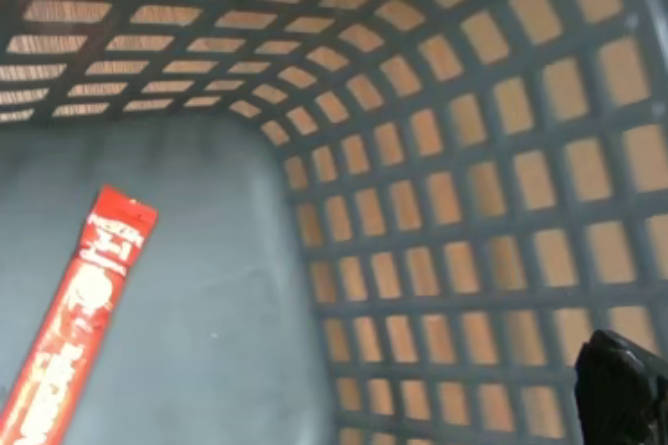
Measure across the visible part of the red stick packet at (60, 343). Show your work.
Actual size ≈ 2.8 cm
Endpoints: (38, 333), (94, 358)
Size in the image = √((94 - 38)² + (358 - 333)²) = 61 px
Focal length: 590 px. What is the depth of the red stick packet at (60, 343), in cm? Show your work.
Depth = focal length × actual size / size in the image = 590 × 2.8 / 61 = 27.1 cm
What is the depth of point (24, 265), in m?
0.266
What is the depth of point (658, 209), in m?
0.223
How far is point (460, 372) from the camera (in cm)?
28.6
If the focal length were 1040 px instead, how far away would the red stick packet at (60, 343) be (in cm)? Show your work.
Depth = focal length × actual size / size in the image = 1040 × 2.8 / 61 = 47.7 cm
